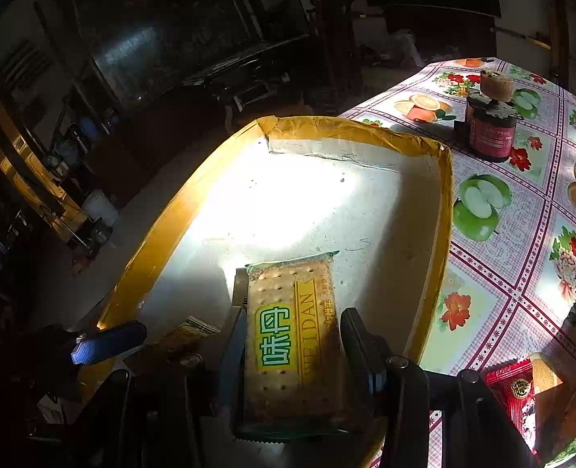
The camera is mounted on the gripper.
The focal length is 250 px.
How far back from the lens is point (x=298, y=213)? Answer: Point (x=298, y=213) sits about 20.1 cm away.
How far back from the lens is point (x=333, y=401)? Answer: Point (x=333, y=401) sits about 8.8 cm away.
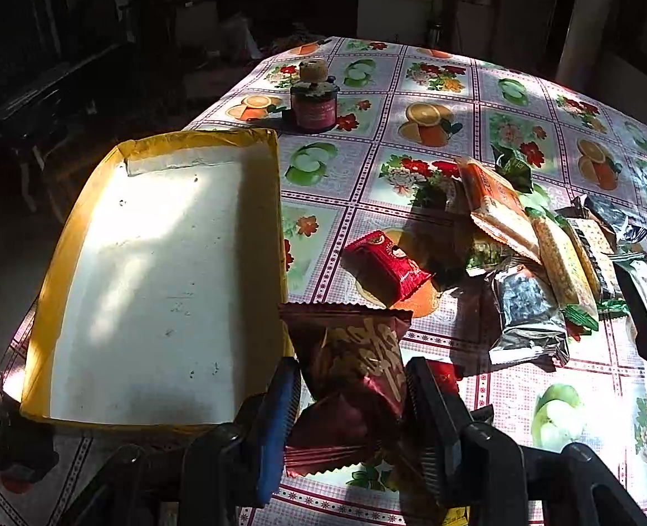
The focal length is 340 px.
How far back from the lens is point (x=167, y=184)? Answer: Point (x=167, y=184) sits about 33.4 cm away.
How far back from the lens is point (x=187, y=46)? Answer: Point (x=187, y=46) sits about 213.6 cm away.
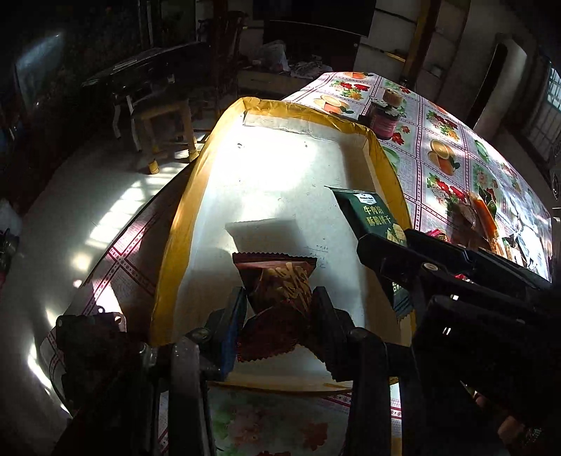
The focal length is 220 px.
How far back from the lens is point (x=187, y=179)? Answer: Point (x=187, y=179) sits about 21.7 cm away.
How far back from the lens is point (x=257, y=310)? Answer: Point (x=257, y=310) sits about 10.2 cm away.
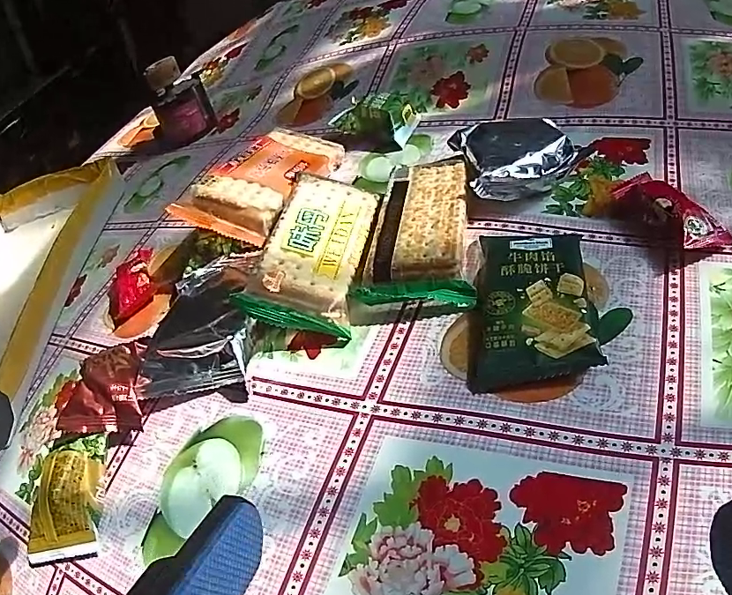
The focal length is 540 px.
How far back from the lens is point (x=571, y=450)? Answer: Point (x=571, y=450) sits about 18.5 cm away.
How far back from the lens is point (x=278, y=360)? Answer: Point (x=278, y=360) sits about 26.4 cm away.
